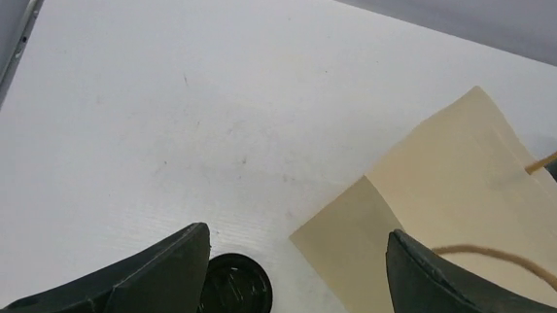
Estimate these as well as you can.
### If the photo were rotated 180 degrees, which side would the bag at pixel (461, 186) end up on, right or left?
Left

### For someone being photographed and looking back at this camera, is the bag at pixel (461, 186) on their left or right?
Left

